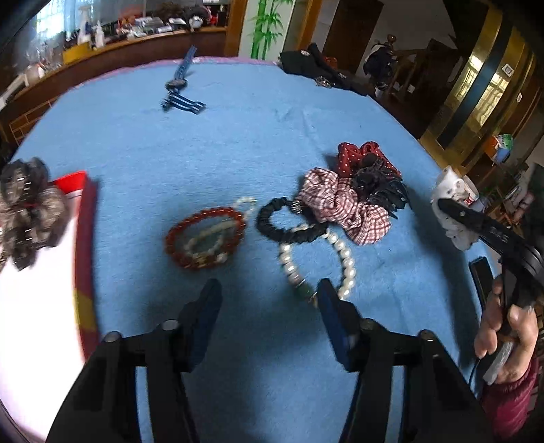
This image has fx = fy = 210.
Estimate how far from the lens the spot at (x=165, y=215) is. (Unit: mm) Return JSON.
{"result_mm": 164}
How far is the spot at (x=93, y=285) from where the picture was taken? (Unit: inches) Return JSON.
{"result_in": 5}
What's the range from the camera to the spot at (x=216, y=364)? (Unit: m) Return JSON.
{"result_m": 0.11}
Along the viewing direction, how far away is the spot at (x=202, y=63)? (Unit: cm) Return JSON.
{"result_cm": 40}
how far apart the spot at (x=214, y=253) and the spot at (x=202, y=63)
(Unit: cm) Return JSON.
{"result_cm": 51}
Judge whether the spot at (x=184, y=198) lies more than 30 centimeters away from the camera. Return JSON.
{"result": false}
